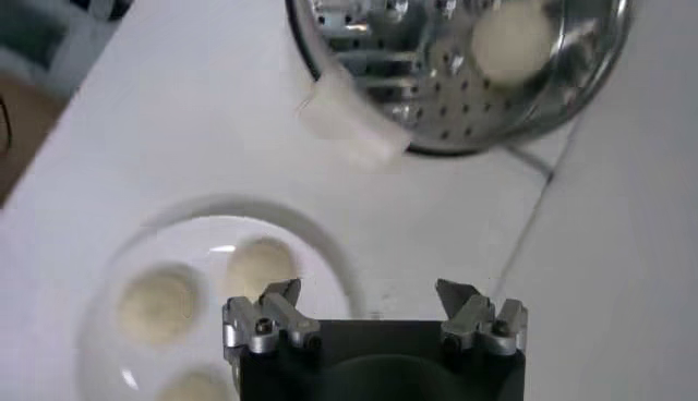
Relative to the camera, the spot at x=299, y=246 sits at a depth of 43.6 cm.
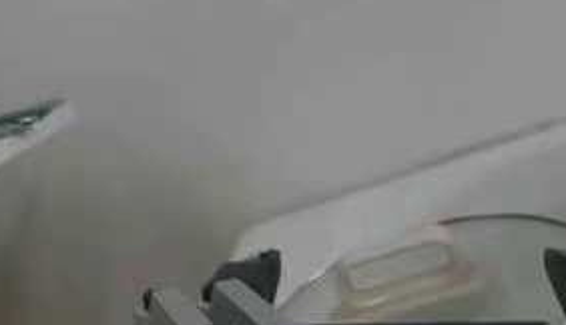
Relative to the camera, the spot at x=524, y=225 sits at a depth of 52.7 cm.
